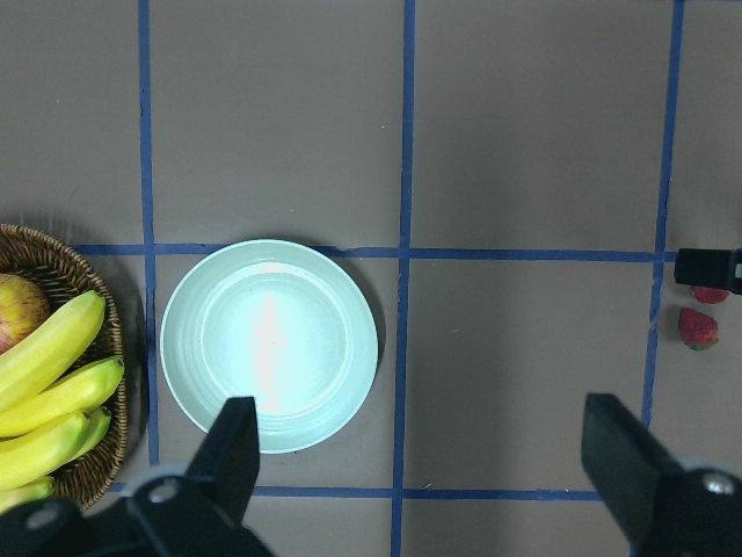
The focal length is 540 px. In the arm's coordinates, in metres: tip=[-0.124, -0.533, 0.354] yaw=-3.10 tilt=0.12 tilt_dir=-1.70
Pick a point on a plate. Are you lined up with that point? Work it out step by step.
Plate: at (267, 322)
Spot straight below the gripper: (393, 286)
Gap right in the picture ≈ -0.119 m
Gap up in the picture ≈ -0.032 m
Picture right, in the arm's axes = (cos(yaw), sin(yaw)) = (cos(-3.10), sin(-3.10)) = (-0.999, -0.042)
Picture up, in the arm's axes = (-sin(yaw), cos(yaw)) = (0.042, -0.999)
Move = gap right × picture right + gap up × picture up = -0.119 × (-0.999, -0.042) + (-0.032) × (0.042, -0.999) = (0.118, 0.037) m
Target = tip + move = (-0.124, -0.533) + (0.118, 0.037) = (-0.006, -0.496) m
Distance to move = √(0.118² + 0.037²) = 0.124 m
Lined up (within 0.02 m)? 0.124 ≥ 0.02, so no
